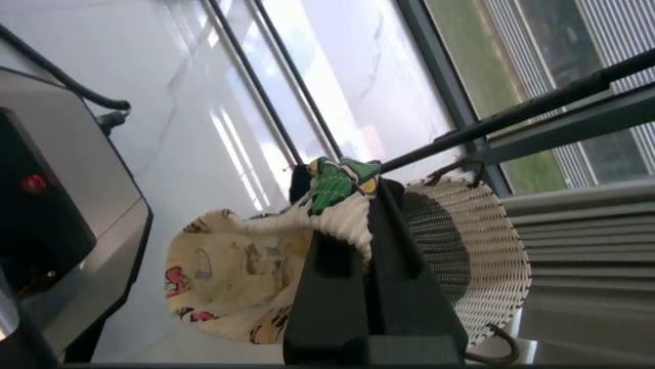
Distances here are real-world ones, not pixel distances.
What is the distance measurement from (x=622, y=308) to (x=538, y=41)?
97.4 cm

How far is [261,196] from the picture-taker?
984 millimetres

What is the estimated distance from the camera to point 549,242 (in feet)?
3.89

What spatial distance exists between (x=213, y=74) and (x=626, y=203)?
4.257 feet

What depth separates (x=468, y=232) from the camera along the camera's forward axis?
964 millimetres

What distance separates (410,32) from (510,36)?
39.7 cm

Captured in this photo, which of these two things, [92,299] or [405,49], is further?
[405,49]

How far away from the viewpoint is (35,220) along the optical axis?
505 millimetres

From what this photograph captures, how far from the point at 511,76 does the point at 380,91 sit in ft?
1.70

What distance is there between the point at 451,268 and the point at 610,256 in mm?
551

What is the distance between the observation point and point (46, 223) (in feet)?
1.68

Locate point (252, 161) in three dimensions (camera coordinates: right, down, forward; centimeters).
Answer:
(-22.2, -7.0, 98.9)

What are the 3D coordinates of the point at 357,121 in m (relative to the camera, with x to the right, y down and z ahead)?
(0.113, -0.234, 1.228)

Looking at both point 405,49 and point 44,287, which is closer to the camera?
point 44,287

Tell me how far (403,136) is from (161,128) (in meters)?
0.88

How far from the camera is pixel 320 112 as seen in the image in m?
1.14

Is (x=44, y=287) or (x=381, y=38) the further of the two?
(x=381, y=38)

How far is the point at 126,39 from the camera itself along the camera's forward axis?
867 mm

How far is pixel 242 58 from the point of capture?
1028mm

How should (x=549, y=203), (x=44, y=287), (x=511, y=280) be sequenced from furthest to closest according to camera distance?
(x=549, y=203) → (x=511, y=280) → (x=44, y=287)

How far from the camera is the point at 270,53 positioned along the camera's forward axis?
1.09m

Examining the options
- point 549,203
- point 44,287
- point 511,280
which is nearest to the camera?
point 44,287

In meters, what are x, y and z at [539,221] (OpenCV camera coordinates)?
(0.770, 0.134, 1.194)
